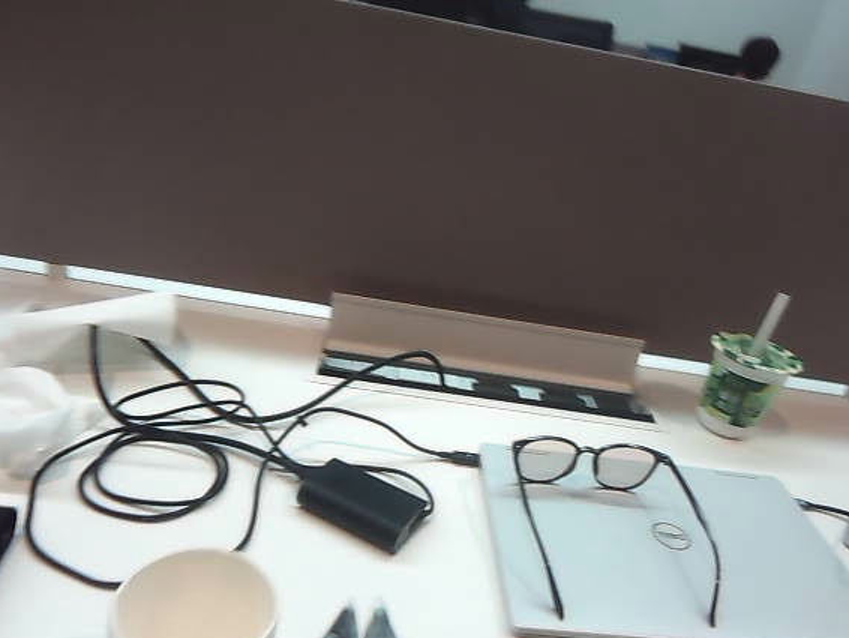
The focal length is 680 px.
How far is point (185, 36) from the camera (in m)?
0.662
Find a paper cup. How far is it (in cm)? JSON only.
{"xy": [192, 631], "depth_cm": 34.6}
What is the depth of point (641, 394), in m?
0.806
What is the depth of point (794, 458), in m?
0.737
